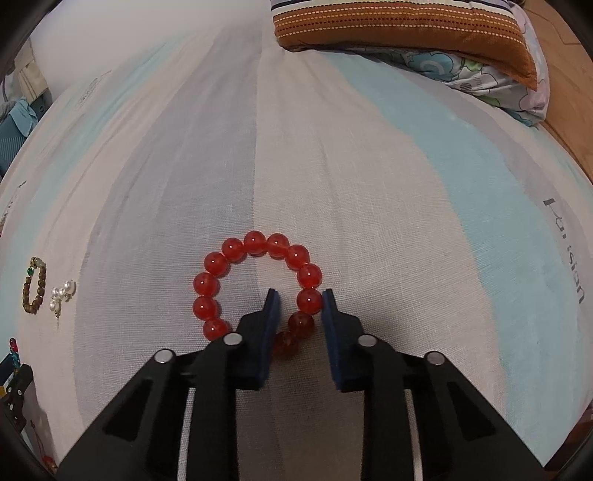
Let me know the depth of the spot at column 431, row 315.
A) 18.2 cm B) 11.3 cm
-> B)
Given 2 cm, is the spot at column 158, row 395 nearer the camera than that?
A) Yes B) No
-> B)
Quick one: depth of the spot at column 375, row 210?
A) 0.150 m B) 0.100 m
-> A)
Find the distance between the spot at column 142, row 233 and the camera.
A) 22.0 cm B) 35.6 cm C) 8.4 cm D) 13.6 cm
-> D)
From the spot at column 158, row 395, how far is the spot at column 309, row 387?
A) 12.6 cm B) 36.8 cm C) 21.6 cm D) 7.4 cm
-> D)
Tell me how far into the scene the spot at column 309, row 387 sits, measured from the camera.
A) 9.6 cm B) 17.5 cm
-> A)
